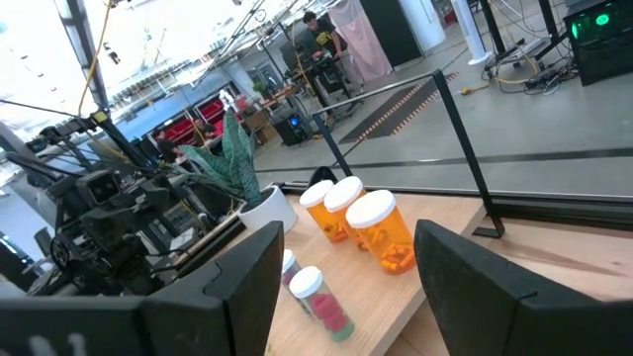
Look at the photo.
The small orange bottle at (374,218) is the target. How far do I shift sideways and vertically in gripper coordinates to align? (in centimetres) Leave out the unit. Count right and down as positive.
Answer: [3, 7]
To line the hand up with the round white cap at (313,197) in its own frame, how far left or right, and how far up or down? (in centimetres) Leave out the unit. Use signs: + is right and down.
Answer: [-2, 10]
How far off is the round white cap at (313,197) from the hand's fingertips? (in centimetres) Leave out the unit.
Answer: 27
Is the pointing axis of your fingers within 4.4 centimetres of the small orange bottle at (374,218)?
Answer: No
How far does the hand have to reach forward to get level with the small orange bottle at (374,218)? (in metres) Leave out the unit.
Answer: 0.14
